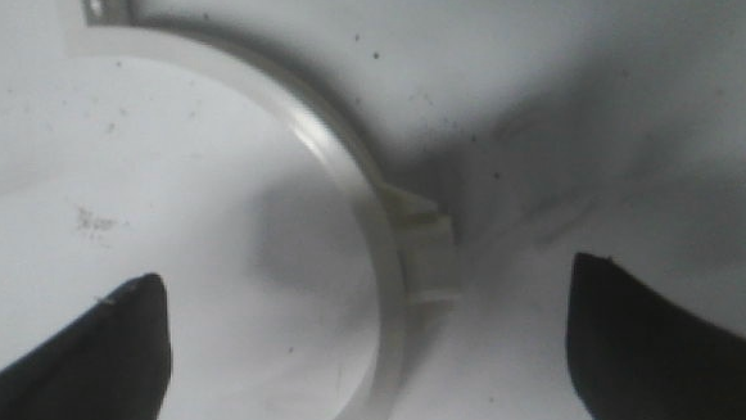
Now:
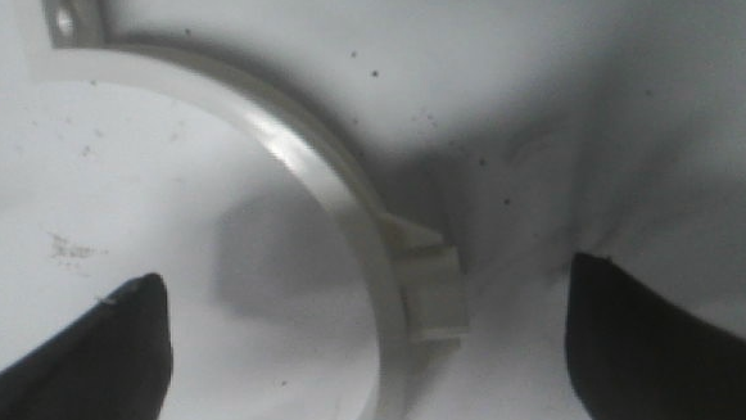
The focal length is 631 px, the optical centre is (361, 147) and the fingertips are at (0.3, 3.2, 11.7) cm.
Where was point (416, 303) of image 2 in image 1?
[413, 267]
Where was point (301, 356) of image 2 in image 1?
[307, 324]
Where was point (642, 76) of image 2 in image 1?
[625, 63]
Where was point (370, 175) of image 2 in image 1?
[371, 149]
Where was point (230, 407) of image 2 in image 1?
[241, 375]
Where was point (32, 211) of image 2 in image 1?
[60, 185]
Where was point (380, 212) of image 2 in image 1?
[381, 183]
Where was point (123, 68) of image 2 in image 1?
[150, 45]
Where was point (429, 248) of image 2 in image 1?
[425, 216]
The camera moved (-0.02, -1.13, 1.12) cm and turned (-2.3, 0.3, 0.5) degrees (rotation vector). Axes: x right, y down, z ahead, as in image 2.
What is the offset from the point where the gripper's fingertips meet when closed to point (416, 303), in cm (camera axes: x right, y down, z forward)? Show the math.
In image 1: (413, 267)
Lens distortion: small
Without the rotation = (413, 267) rotated by (2.3, -0.3, -0.5) degrees = (410, 240)
Shift in y = 240 - 303 = -63 px
Pixels from centre = 240 - 147 = 93 px
Depth = (focal length · move down - pixels from centre · move ahead) / shift = (631 · (-1.13) - 93 · 1.12) / (-63) = (-713.03 - 104.16) / (-63) = -817.19 / (-63) = 13.0 cm
Right of the camera = (x - centre x) · depth / focal length = (416 - 361) · 13.0 / 631 = 1.1 cm
Down from the camera = (y - centre y) · depth / focal length = (303 - 147) · 13.0 / 631 = 3.2 cm
From the fingertips = (right, down, depth) - fingertips = (1.1, 3.2, 13.0) - (0.3, 3.2, 11.7) = (0.8, 0.0, 1.3) cm
Between the fingers? maybe
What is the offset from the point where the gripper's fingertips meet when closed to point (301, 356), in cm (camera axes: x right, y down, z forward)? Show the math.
In image 1: (307, 324)
Lens distortion: small
Without the rotation = (307, 324) rotated by (2.3, -0.3, -0.5) degrees = (306, 298)
Shift in y = 298 - 356 = -58 px
Pixels from centre = 298 - 147 = 151 px
Depth = (focal length · move down - pixels from centre · move ahead) / shift = (631 · (-1.13) - 151 · 1.12) / (-58) = (-713.03 - 169.12) / (-58) = -882.15 / (-58) = 15.2 cm
Right of the camera = (x - centre x) · depth / focal length = (301 - 361) · 15.2 / 631 = -1.4 cm
Down from the camera = (y - centre y) · depth / focal length = (356 - 147) · 15.2 / 631 = 5.0 cm
From the fingertips = (right, down, depth) - fingertips = (-1.4, 5.0, 15.2) - (0.3, 3.2, 11.7) = (-1.7, 1.8, 3.5) cm
Between the fingers? no
